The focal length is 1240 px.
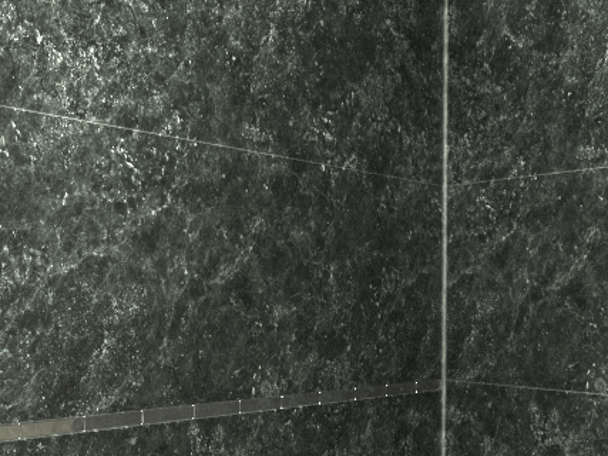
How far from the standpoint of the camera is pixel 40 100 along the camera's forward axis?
2.39 metres

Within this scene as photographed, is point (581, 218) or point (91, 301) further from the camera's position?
point (581, 218)

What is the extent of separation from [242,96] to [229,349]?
0.55m

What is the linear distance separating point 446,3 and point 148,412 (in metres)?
1.59

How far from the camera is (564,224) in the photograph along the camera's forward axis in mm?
3068

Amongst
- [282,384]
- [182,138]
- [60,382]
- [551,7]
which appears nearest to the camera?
[60,382]

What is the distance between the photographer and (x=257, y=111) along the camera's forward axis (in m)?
2.89

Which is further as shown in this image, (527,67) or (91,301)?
(527,67)

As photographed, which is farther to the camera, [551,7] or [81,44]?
[551,7]

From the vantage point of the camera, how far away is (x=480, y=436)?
3.35m

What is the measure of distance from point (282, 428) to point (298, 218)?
1.60ft

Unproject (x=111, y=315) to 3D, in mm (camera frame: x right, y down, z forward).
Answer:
(-356, 170, 2510)

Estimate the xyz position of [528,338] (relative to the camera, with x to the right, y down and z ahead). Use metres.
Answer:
(0.57, 0.28, 3.18)

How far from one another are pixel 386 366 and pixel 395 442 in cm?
21

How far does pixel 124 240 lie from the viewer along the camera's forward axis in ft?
8.35

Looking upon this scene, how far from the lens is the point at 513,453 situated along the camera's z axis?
3218 millimetres

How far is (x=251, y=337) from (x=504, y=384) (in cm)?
78

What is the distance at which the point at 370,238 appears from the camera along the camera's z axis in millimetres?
3241

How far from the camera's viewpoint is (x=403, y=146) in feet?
11.1

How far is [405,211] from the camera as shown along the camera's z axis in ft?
11.1

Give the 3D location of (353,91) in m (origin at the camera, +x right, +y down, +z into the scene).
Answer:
(0.13, -0.34, 3.20)

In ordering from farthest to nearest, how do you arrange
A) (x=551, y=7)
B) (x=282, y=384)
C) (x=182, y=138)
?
1. (x=551, y=7)
2. (x=282, y=384)
3. (x=182, y=138)

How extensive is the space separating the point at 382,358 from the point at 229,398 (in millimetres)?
609
